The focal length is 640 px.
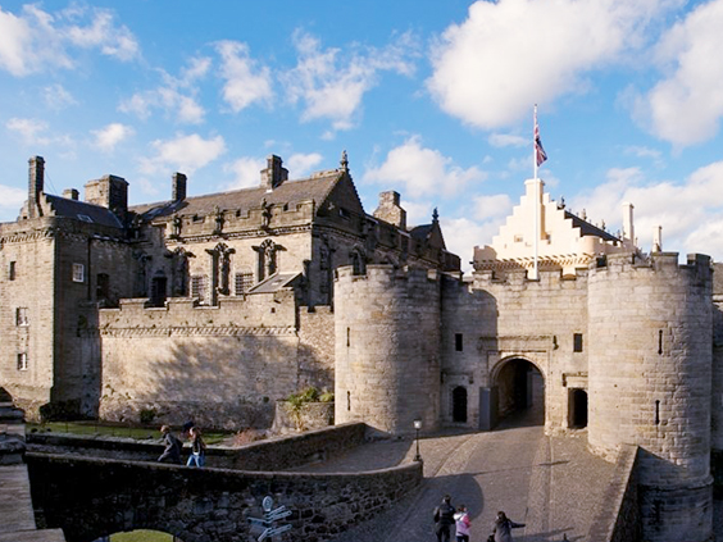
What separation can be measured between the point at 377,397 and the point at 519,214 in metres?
16.6

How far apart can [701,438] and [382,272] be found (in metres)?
11.1

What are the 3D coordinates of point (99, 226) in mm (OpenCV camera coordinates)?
(-13910, -2395, 35430)

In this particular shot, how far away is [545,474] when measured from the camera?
17.3 m

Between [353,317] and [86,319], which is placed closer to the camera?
[353,317]

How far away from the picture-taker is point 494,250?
35.8m

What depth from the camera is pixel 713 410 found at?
22439mm

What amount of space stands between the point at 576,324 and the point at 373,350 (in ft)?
22.9

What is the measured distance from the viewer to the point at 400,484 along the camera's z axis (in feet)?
53.4

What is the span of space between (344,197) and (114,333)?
1341cm

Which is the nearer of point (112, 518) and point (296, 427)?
point (112, 518)

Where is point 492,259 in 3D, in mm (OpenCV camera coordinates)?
(7350, -641, 35494)

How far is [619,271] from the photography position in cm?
1857

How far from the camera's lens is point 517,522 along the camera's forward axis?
47.0 feet

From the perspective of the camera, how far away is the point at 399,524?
590 inches

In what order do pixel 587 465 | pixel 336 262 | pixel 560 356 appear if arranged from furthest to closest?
pixel 336 262 → pixel 560 356 → pixel 587 465

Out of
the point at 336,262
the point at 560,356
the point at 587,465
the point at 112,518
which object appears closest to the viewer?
the point at 112,518

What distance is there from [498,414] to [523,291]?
17.0ft

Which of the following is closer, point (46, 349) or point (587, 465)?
point (587, 465)

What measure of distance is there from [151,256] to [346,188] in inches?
453

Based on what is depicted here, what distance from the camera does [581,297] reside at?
21.4m

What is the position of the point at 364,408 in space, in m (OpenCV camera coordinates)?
(0.13, 4.72, 22.22)

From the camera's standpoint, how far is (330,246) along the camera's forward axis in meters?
31.8
